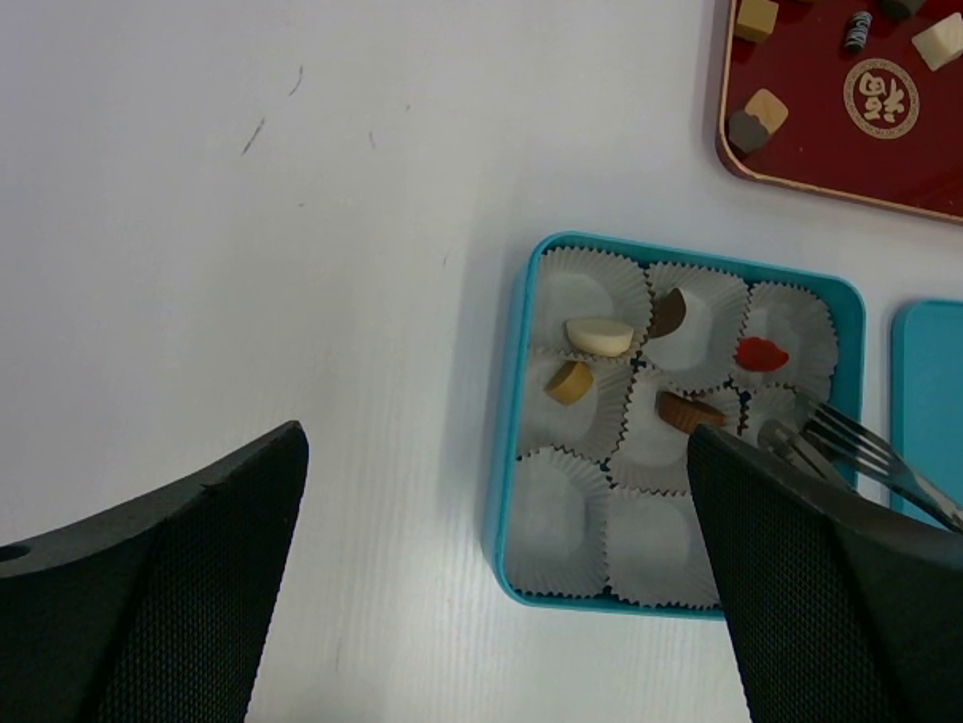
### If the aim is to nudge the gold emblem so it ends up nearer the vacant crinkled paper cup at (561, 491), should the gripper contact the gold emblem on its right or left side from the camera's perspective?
Right

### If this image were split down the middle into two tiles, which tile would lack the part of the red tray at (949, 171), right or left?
Left

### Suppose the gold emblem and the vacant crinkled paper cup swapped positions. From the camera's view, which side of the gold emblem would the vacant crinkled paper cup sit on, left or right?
Right

